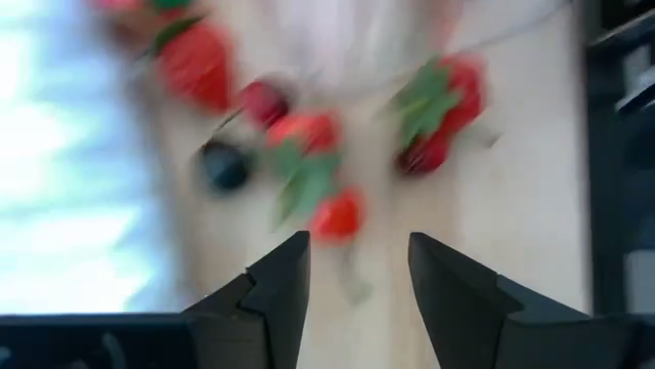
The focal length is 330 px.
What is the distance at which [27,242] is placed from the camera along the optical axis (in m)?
0.123

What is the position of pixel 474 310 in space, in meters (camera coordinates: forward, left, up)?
(0.067, -0.029, -0.025)

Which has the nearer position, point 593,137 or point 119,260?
point 119,260

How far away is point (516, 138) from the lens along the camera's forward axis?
0.159 m

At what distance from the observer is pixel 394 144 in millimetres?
156

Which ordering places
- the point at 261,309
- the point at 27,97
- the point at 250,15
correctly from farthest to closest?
the point at 250,15 → the point at 27,97 → the point at 261,309

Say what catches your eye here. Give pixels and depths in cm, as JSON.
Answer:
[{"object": "berries", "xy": [338, 216], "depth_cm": 13.4}]

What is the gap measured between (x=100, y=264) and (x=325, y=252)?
0.294 ft

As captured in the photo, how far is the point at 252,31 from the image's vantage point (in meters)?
0.156

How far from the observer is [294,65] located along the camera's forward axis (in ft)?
0.511

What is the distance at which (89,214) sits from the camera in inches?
4.85

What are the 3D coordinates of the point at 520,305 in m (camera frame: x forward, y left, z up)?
(0.061, -0.035, -0.022)

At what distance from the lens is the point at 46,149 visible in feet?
0.391

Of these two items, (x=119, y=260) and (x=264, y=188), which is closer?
(x=119, y=260)

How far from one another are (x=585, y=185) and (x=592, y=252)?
0.108ft

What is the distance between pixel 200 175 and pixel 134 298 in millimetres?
56

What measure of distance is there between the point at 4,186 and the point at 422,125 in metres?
0.160

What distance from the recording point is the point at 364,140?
0.510ft
